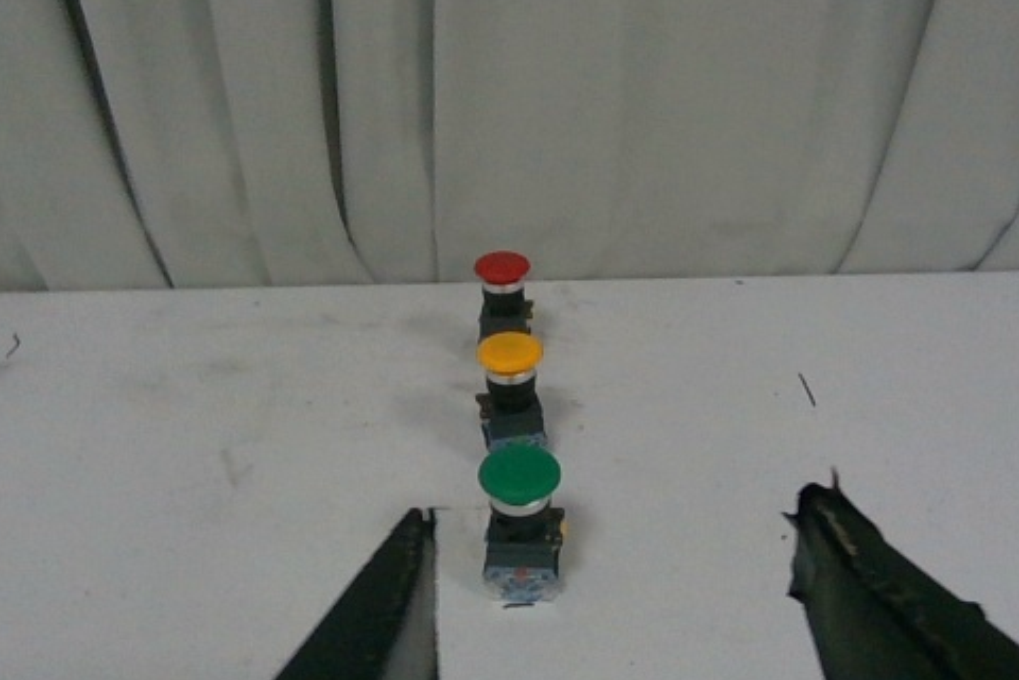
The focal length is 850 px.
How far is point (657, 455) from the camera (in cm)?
52.1
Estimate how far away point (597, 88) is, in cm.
60.7
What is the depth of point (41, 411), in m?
0.58
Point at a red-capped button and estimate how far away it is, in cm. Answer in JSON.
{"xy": [502, 266], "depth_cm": 58.1}
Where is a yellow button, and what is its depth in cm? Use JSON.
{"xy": [506, 351], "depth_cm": 48.3}
